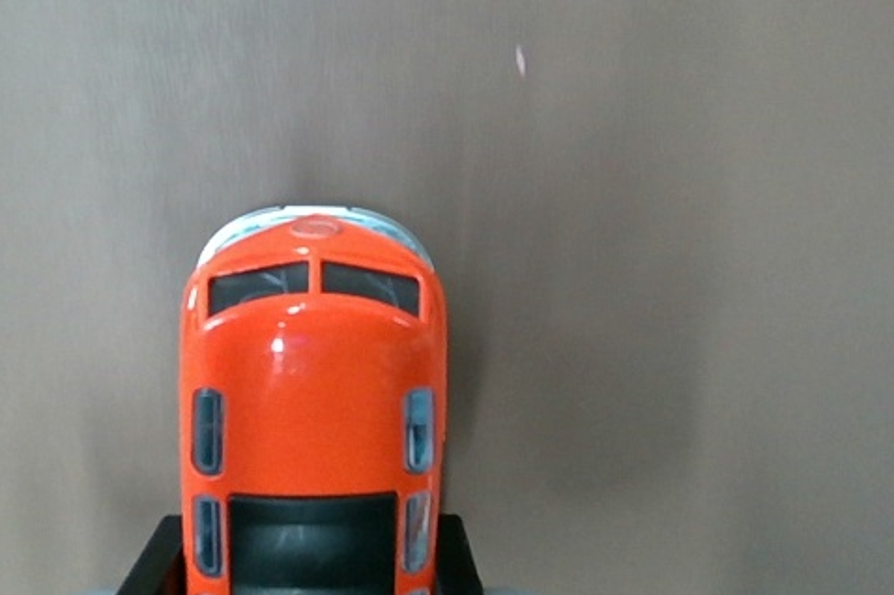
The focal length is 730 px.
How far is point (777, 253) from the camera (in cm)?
16.5
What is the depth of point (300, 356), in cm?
11.7
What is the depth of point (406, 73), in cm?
15.5
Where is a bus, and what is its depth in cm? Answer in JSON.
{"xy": [315, 305], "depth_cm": 11.8}
